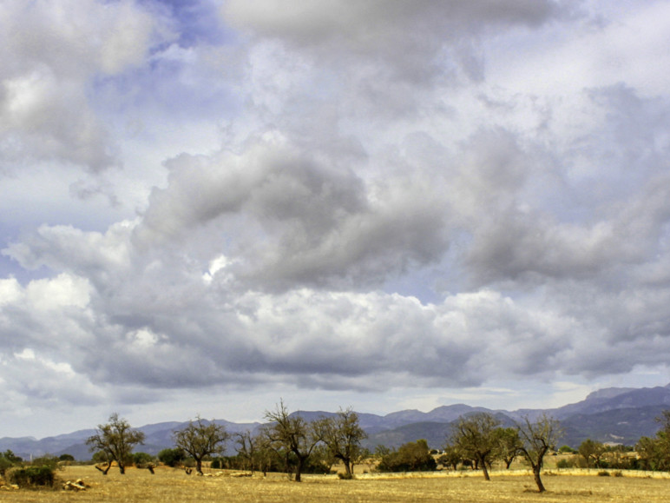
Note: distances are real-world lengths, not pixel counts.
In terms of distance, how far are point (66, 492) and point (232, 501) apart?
12085 mm

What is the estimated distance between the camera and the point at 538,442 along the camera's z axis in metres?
55.0

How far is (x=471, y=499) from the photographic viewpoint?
44236 mm

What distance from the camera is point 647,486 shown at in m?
62.0

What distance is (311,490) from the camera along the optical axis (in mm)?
48164

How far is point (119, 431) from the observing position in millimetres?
70335

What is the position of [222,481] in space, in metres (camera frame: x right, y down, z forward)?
(-9.80, 20.11, 53.30)

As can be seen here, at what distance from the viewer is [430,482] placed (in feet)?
209

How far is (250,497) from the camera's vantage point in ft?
132

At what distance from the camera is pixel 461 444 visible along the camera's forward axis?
76.0 meters

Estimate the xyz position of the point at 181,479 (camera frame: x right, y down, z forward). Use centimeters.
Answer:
(-1321, 1977, 5267)

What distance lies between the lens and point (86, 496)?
38538mm

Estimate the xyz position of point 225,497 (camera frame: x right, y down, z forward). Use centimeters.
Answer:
(-717, 1607, 3980)
